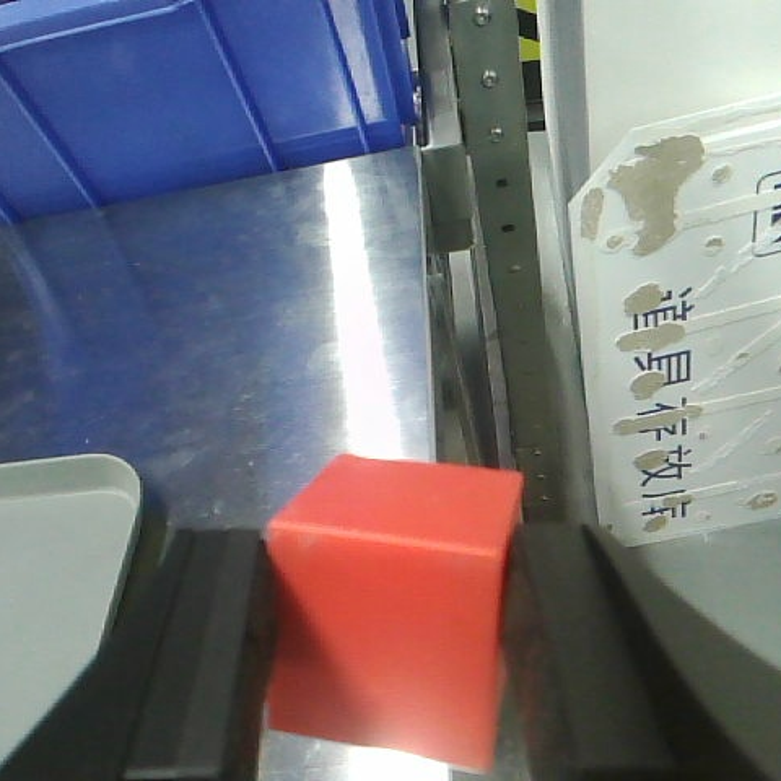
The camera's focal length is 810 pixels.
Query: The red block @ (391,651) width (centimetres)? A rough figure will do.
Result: 3 centimetres, roughly.
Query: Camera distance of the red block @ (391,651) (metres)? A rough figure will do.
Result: About 0.11 metres from the camera.
